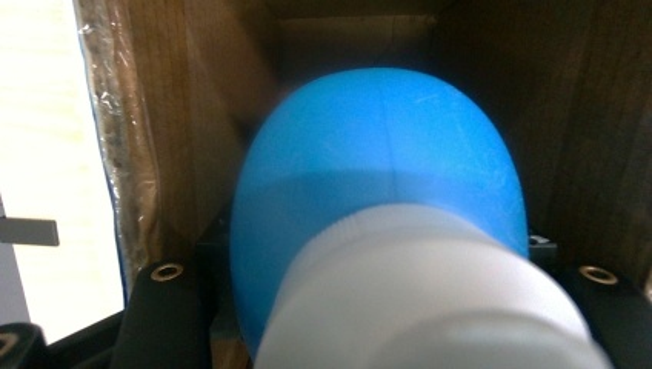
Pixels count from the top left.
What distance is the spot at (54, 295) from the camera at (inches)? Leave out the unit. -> 10.7
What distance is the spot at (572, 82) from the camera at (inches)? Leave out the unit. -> 3.1
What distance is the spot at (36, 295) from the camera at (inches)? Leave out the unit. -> 10.7
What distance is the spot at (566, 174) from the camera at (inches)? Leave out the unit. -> 3.1
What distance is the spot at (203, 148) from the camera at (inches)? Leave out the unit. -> 3.4
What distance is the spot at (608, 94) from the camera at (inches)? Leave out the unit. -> 2.7
